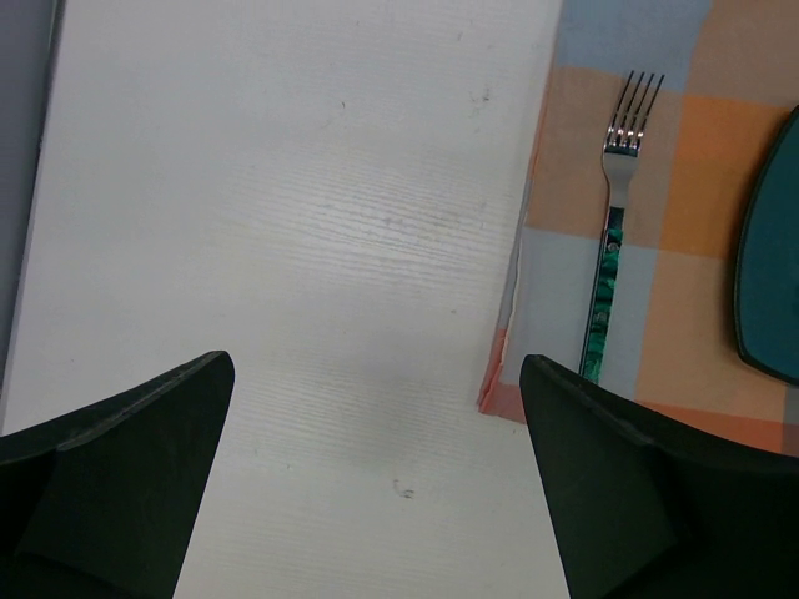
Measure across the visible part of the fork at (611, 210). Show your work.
Real size ≈ 19.2 cm
Endpoints: (580, 359), (641, 73)
Apparent size = √((641 − 580)² + (359 − 73)²) = 292 px
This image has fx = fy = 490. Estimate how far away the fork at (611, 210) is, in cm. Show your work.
Distance = focal length × real size ÷ apparent size = 490 × 19.2 ÷ 292 = 32.2 cm
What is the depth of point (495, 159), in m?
0.326
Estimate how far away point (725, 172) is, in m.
0.322
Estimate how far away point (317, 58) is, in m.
0.325
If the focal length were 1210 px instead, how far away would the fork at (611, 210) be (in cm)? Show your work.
Distance = focal length × real size ÷ apparent size = 1210 × 19.2 ÷ 292 = 79.6 cm
